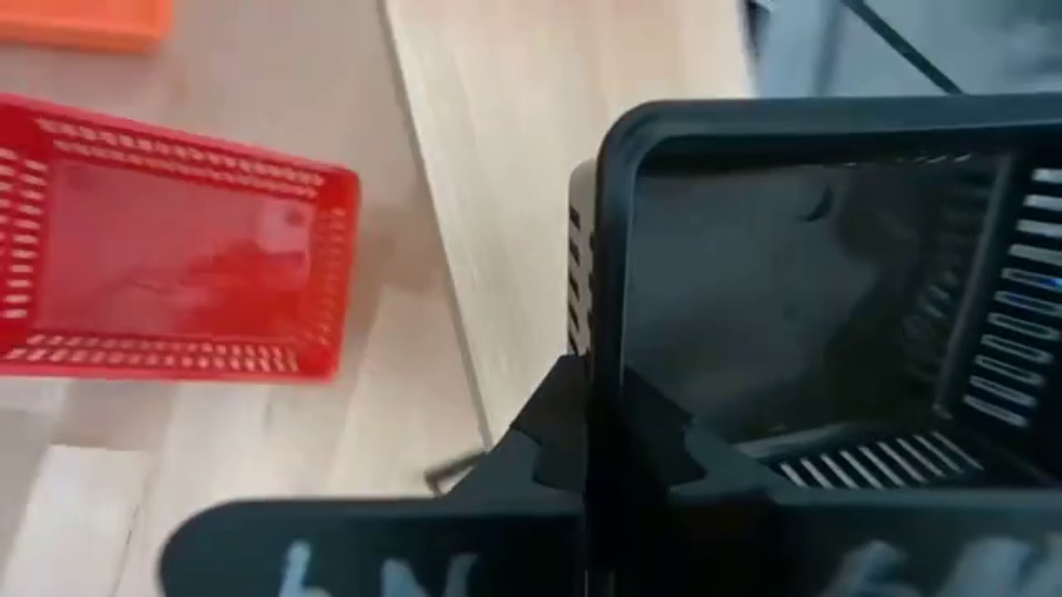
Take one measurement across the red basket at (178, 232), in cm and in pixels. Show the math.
Real size ≈ 11.3 cm
Edge pixels: (171, 377), (179, 134)
Size in the image = √((179 − 171)² + (377 − 134)²) = 243 px
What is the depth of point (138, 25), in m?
0.26
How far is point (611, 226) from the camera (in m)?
0.08
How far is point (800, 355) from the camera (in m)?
0.15
